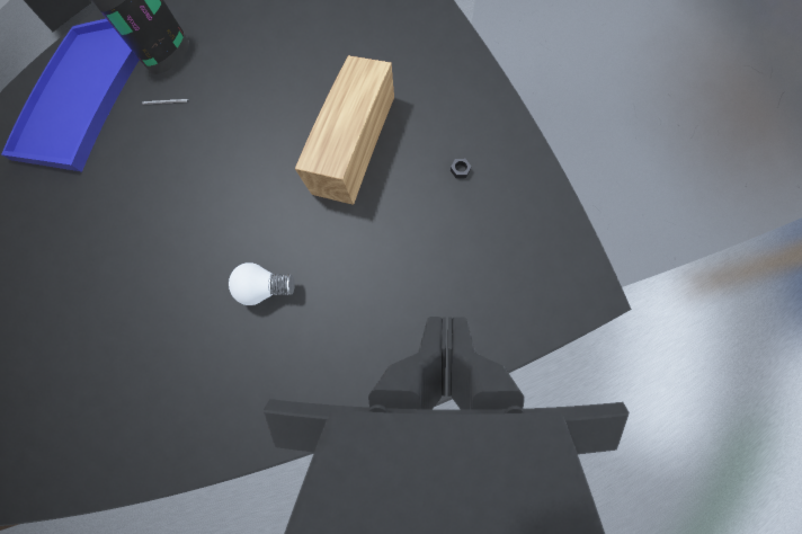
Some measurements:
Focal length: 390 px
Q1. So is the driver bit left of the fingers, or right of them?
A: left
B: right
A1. A

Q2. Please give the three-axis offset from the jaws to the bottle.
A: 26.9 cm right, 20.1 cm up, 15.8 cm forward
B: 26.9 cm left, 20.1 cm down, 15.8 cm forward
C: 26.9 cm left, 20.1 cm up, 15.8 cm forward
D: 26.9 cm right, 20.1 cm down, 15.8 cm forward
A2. C

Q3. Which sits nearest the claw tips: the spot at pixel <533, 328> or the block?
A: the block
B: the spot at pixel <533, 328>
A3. B

